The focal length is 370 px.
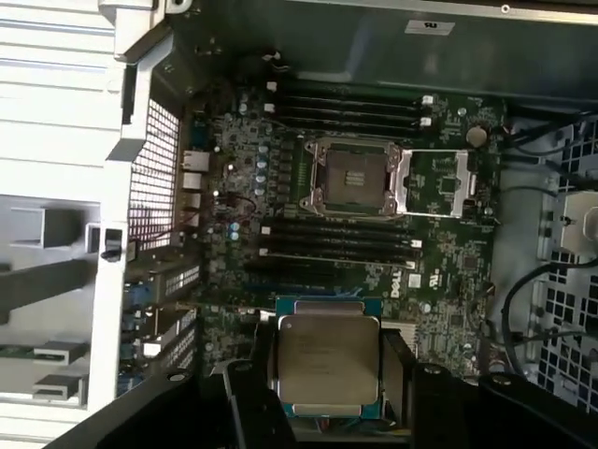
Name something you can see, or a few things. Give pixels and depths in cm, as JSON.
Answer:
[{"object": "cpu", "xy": [327, 367], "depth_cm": 15.6}, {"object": "motherboard", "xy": [448, 262], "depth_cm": 36.7}]

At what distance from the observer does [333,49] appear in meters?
0.29

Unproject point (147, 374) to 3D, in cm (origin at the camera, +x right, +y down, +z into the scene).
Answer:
(-10.7, 10.2, 25.8)

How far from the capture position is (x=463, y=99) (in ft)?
1.18

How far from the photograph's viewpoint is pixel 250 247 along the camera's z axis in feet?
1.20

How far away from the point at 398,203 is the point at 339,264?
0.268 ft

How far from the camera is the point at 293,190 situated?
0.36 metres

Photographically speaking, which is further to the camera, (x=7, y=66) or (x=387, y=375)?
(x=7, y=66)

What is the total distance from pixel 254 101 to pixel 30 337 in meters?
0.34

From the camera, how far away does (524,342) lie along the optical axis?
0.36m

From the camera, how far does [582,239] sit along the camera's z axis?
28.2 cm

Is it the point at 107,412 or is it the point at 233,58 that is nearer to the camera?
the point at 107,412

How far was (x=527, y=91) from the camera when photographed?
34.5cm

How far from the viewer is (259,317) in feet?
1.20

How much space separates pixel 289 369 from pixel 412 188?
256 mm

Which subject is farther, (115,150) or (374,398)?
(115,150)

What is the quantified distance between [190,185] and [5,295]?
163 mm

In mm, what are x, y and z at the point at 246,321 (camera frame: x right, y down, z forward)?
(-53, 92, 367)
